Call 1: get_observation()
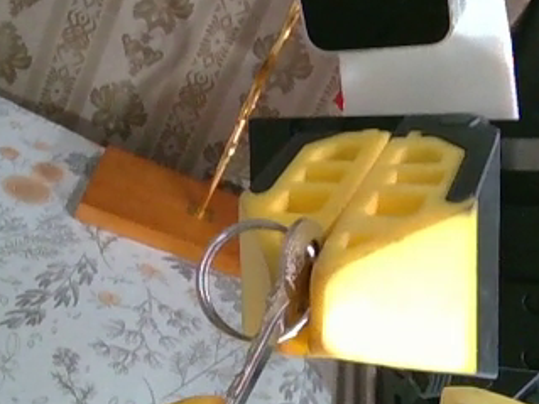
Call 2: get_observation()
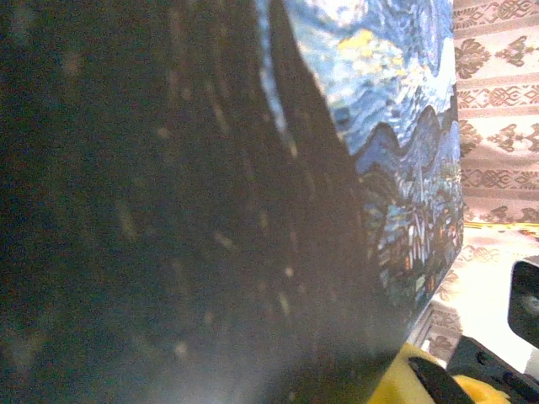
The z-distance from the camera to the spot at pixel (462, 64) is 58.8cm.
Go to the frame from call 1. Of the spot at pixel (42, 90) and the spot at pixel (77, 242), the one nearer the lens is the spot at pixel (77, 242).
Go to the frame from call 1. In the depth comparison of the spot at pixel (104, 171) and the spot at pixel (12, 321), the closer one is the spot at pixel (12, 321).
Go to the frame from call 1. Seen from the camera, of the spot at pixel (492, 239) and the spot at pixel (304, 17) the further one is the spot at pixel (304, 17).
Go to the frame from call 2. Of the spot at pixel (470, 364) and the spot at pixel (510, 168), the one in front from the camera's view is the spot at pixel (470, 364).
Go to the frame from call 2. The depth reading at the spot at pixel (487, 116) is 57.4cm.
